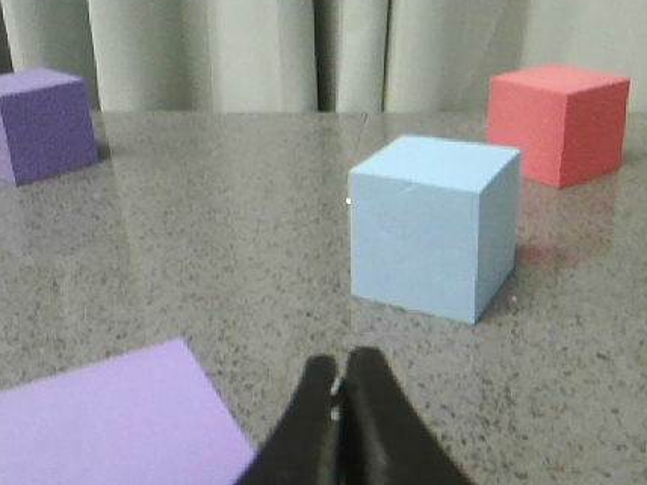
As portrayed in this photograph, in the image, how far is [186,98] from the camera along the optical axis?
0.689m

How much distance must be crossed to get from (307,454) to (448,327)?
0.242m

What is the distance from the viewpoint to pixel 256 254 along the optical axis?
0.390 m

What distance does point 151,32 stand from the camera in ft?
2.138

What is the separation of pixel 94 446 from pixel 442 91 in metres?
0.514

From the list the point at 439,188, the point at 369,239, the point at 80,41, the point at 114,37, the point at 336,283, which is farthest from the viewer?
the point at 80,41

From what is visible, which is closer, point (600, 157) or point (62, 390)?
point (62, 390)

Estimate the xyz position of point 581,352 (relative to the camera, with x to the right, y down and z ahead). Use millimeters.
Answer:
(102, 44, 297)

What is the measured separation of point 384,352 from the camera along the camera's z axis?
30.4 centimetres

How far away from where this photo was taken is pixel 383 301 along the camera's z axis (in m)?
0.340

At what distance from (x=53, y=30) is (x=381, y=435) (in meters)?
0.669

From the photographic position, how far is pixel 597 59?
0.608 meters

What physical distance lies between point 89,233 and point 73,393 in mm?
249

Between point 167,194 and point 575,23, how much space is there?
366 mm

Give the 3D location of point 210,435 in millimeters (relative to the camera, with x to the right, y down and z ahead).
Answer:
(-25, 43, 170)

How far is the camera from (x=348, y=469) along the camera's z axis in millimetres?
99

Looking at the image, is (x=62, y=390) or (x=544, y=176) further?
(x=544, y=176)

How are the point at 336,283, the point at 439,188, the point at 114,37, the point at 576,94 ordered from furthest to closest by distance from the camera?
the point at 114,37, the point at 576,94, the point at 336,283, the point at 439,188

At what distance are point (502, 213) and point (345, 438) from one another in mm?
247

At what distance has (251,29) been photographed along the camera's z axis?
62.6 cm

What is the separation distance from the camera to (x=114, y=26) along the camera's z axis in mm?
639

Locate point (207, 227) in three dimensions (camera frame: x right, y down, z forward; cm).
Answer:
(-6.5, -0.9, 42.2)

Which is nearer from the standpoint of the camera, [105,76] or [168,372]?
[168,372]
